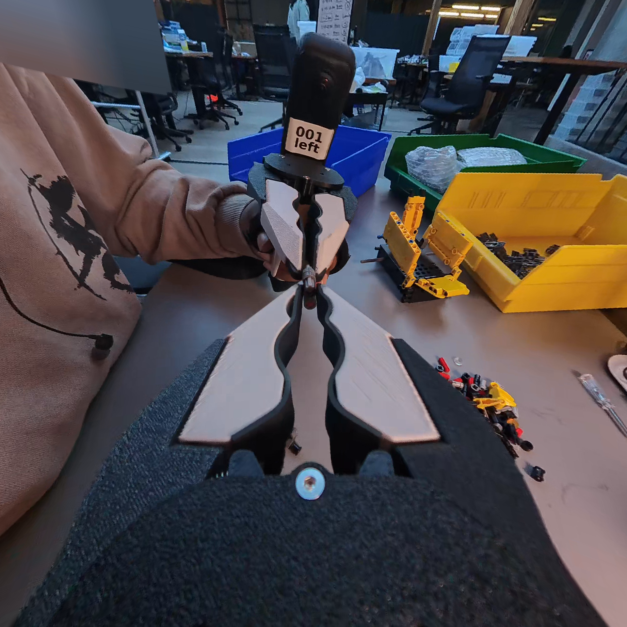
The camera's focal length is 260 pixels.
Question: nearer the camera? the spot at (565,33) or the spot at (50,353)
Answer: spot at (50,353)

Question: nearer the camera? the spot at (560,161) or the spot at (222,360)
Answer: spot at (222,360)

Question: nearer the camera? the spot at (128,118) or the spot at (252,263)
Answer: spot at (252,263)

